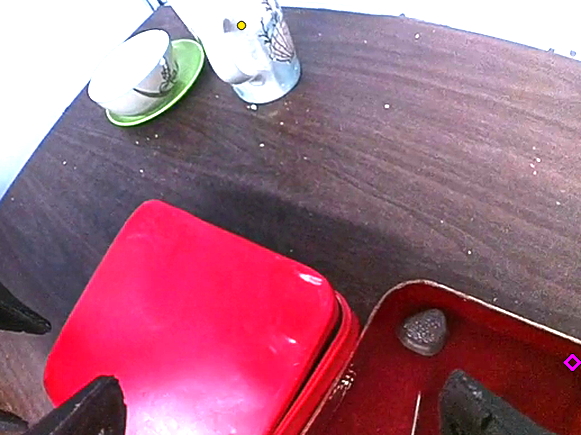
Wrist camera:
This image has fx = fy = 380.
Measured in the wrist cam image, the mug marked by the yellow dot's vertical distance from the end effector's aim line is 9.9 centimeters up.
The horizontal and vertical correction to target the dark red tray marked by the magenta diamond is 19.0 centimeters to the right and 8.2 centimeters down.
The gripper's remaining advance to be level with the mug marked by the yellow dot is 26.8 centimeters.
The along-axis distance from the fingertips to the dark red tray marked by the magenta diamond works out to 5.8 centimeters.
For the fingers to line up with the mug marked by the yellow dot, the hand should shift 3.1 centimeters to the left.
